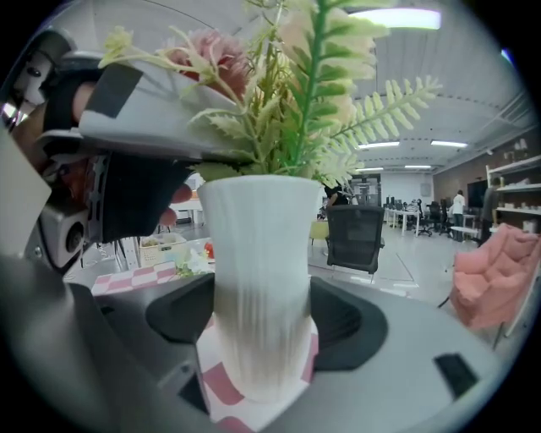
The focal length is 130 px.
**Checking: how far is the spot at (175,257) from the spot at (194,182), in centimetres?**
683.0

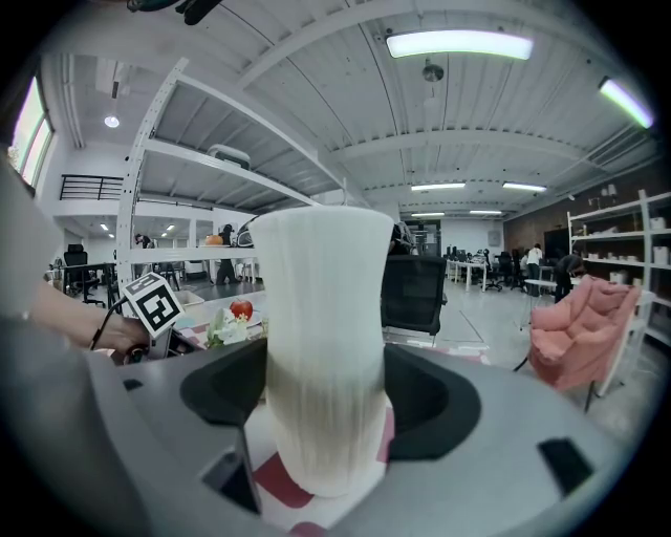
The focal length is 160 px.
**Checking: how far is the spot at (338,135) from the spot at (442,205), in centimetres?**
430.5

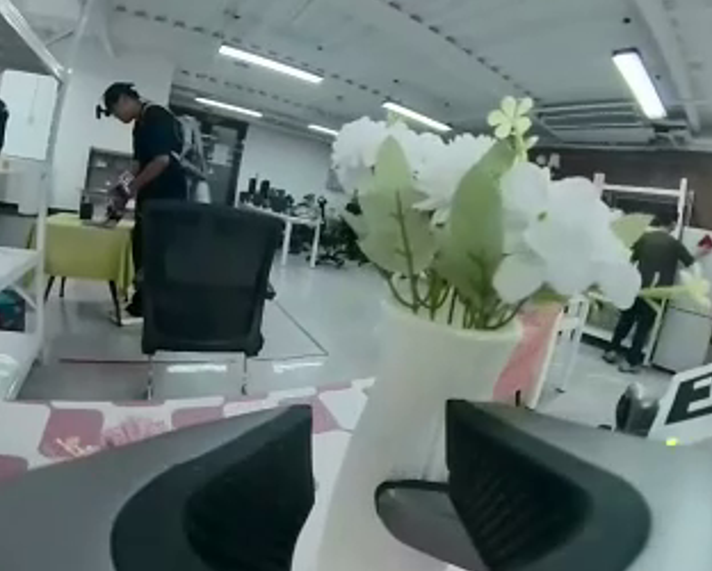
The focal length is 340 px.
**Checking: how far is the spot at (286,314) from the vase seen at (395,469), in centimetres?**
297.4

